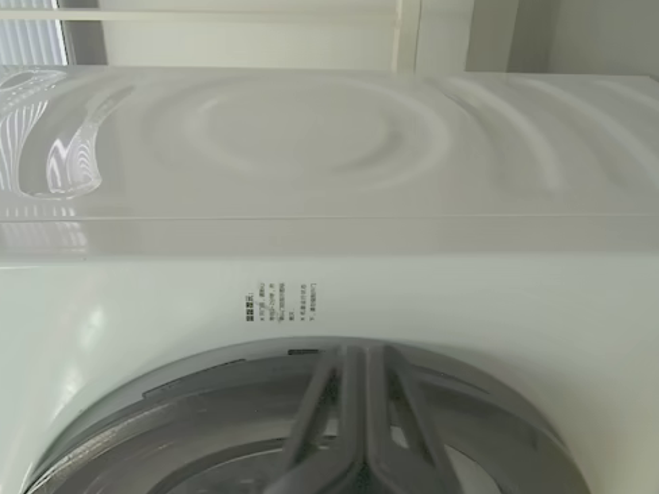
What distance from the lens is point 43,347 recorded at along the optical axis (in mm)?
454

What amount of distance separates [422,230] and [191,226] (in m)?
0.16

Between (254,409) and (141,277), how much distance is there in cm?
11.4

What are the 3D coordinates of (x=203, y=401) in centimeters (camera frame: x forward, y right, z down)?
(43.4, -8.5, 10.2)

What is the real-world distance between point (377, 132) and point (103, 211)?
10.46 inches

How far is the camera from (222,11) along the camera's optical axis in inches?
55.05

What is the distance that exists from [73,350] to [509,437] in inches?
12.21

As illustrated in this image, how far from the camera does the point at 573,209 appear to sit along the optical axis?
49.7cm

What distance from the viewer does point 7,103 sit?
27.07 inches

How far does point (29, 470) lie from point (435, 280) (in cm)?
34.8

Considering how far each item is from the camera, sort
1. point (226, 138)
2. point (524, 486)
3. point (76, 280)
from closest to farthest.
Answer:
point (76, 280), point (524, 486), point (226, 138)

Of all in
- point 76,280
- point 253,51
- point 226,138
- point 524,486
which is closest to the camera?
point 76,280

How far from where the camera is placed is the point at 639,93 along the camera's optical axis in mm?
814

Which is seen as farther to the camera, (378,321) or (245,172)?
(245,172)

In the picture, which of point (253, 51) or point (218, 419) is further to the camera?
point (253, 51)

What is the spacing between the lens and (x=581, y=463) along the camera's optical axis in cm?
54.4

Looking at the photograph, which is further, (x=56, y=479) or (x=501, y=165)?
(x=501, y=165)

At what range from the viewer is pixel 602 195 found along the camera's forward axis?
0.52m

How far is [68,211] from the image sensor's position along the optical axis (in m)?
0.48

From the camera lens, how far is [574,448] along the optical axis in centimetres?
53.2

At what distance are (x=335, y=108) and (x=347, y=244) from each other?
28.8 centimetres

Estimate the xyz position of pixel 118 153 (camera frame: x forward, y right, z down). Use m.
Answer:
(0.568, -0.177, -0.077)

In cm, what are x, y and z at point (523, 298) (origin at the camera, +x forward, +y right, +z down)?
(45.4, 13.2, 3.6)
